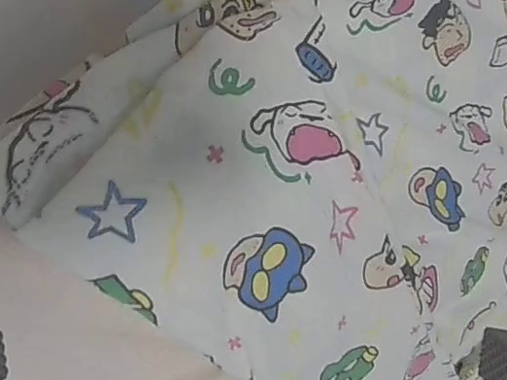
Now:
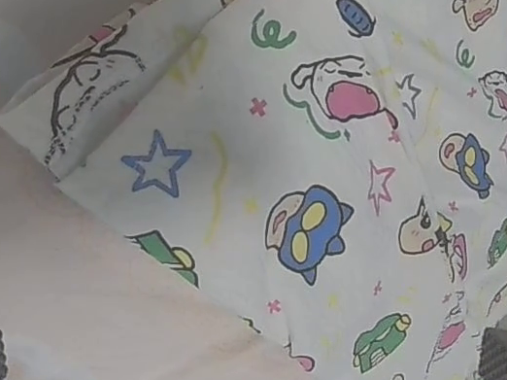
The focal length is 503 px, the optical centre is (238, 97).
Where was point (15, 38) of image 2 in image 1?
out of view
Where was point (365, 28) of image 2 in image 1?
[325, 74]
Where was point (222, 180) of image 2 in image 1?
[179, 225]
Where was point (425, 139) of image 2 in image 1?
[393, 176]
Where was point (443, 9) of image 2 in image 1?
[413, 46]
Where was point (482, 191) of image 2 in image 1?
[452, 224]
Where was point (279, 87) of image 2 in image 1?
[237, 134]
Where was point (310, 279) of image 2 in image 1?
[271, 316]
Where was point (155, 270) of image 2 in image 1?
[115, 310]
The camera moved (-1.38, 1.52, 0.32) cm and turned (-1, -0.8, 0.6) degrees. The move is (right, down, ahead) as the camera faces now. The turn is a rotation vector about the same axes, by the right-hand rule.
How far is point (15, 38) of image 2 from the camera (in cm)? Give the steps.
Same point in image 1: out of view, so can't triangulate
Depth by eye ~ 15.0 cm
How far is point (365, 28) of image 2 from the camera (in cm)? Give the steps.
Same point in image 1: (325, 74)
Lens distortion: small
Corrected for the turn = (325, 74) rotated by (1, 0.8, -0.6) degrees = (332, 64)
Disparity in y = 64 - 28 = 36 px
Pixels from centre = 64 - 97 = -33 px
Depth = (focal length * move down - pixels from centre * move ahead) / disparity = (503 * 1.52 - (-33) * 0.32) / 36 = (764.56 - (-10.56)) / 36 = 775.12 / 36 = 21.5 cm
